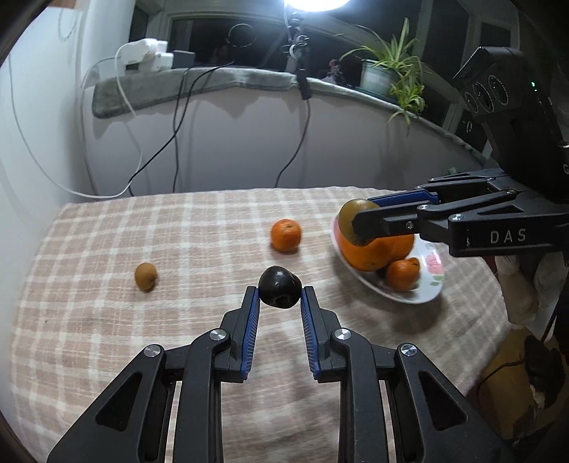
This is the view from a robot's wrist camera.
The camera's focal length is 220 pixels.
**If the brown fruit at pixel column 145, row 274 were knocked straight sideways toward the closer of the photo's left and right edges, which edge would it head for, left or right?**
left

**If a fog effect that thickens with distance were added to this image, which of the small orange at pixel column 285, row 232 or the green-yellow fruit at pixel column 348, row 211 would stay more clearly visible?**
the green-yellow fruit

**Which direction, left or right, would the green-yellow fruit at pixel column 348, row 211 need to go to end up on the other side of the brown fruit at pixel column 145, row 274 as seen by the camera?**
left

